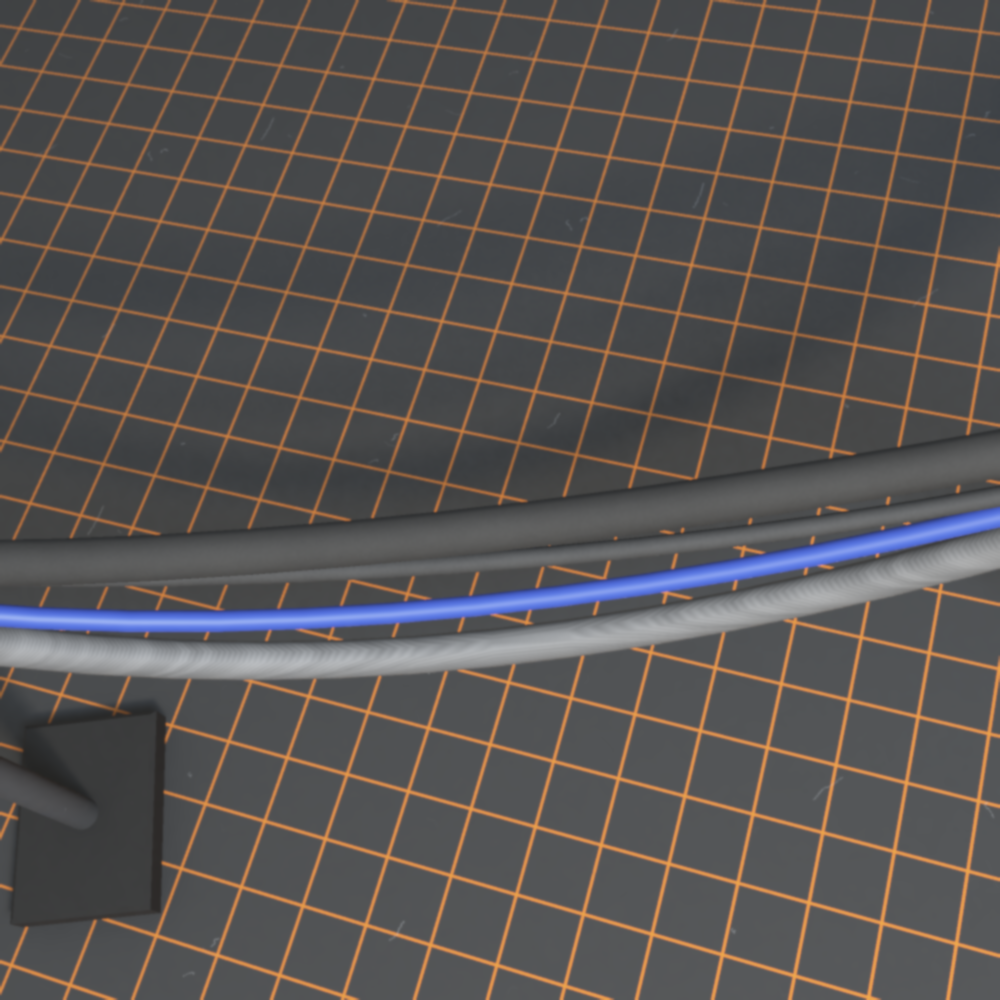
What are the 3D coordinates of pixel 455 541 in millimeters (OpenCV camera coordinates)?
(-10, 9, 292)

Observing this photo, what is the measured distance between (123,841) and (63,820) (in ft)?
0.086

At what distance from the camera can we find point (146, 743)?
0.533m

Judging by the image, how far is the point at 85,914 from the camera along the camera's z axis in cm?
50.9

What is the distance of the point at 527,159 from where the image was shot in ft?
2.121

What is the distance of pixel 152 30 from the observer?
0.717 m

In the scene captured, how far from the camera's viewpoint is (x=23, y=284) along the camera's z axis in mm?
657

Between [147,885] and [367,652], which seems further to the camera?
[147,885]

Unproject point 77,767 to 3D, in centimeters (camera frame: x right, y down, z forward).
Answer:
(-17.3, 10.9, 53.2)

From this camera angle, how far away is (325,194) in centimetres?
65.5

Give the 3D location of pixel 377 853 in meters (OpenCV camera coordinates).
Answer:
(-0.049, 0.140, 0.517)

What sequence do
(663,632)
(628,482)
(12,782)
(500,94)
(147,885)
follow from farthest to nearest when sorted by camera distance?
(500,94) > (628,482) > (147,885) > (12,782) > (663,632)

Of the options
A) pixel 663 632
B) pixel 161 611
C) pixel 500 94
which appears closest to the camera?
pixel 161 611

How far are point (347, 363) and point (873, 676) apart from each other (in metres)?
0.275

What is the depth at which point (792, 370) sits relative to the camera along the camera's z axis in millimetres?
579

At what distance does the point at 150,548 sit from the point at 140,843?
0.265 metres

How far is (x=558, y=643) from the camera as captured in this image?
1.205ft

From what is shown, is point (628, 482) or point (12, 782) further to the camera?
point (628, 482)

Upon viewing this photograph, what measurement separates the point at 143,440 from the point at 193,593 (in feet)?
0.276

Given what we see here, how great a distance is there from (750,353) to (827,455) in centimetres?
6.0

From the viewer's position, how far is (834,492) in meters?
0.284

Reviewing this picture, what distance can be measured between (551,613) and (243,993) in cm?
19.2
